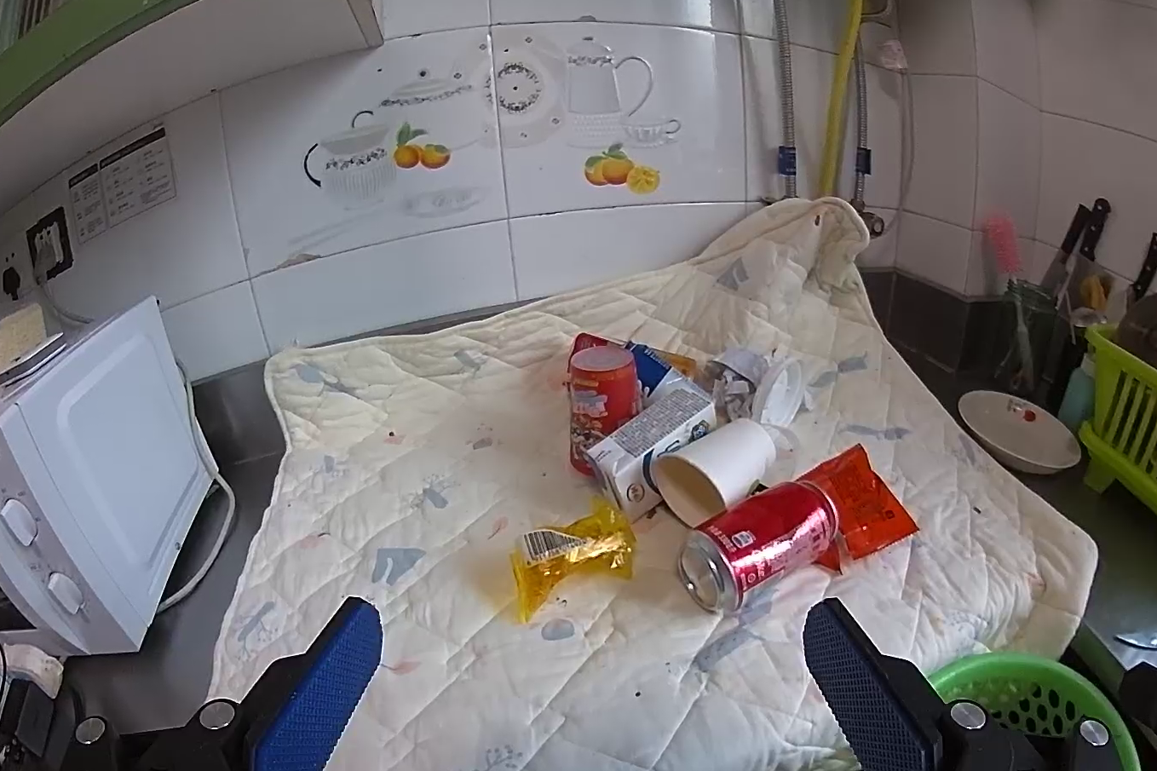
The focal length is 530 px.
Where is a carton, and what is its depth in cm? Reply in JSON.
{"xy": [653, 444], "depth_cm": 41.3}
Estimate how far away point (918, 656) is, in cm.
30.2
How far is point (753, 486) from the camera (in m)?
0.405
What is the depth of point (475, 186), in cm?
54.8
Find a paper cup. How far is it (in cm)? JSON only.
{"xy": [715, 472], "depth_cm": 38.0}
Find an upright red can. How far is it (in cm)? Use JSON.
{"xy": [602, 408], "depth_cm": 45.3}
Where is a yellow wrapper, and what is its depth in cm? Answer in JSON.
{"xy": [574, 557], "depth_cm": 35.7}
